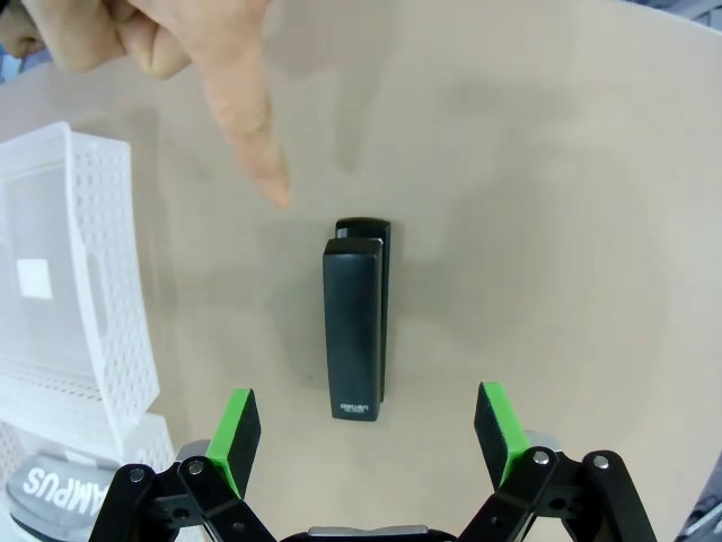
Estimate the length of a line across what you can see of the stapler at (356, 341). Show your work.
Real size ≈ 12.0 cm
Edge pixels: (356, 218), (356, 420)
Apparent size = 420 - 218 = 202 px
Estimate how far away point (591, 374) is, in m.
0.25
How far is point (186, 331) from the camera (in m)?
0.28
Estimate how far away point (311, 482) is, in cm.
29.9
